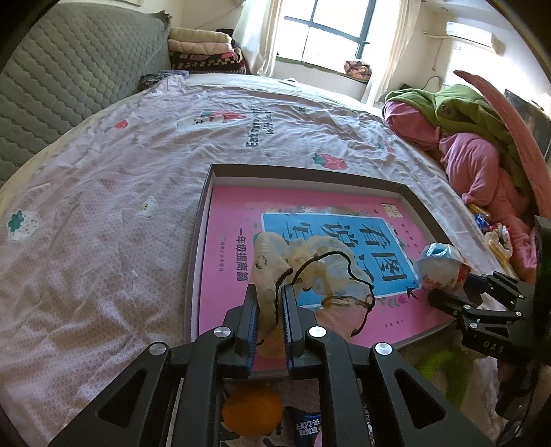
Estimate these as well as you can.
Input: What's the camera depth reading for the point at (x=170, y=131), in centimetres?
Output: ~33.1 cm.
Input: What distance is the point at (x=145, y=137) from the camera at, in centimetres?
Output: ~30.7 cm.
Input: Who's farther from the camera here, the point at (x=149, y=91) or the point at (x=112, y=233)?
Output: The point at (x=149, y=91).
